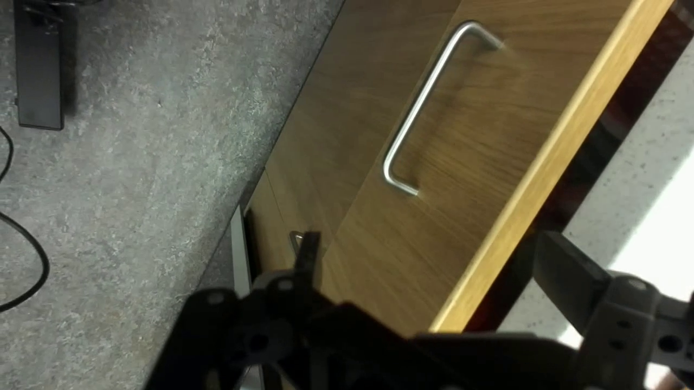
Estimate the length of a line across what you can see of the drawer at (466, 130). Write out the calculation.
Actual size ≈ 9.1 cm
Edge pixels: (416, 98), (553, 185)
Size in the image = sqrt((553 - 416)^2 + (185 - 98)^2) = 162 px
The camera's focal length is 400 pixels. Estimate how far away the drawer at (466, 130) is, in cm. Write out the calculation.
Depth = focal length * actual size / size in the image = 400 * 9.1 / 162 = 22.5 cm
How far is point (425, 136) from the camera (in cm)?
27.3
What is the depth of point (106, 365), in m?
1.052
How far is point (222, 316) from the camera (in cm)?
10.1
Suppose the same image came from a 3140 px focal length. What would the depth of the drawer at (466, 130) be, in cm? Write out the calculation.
Depth = focal length * actual size / size in the image = 3140 * 9.1 / 162 = 176.4 cm
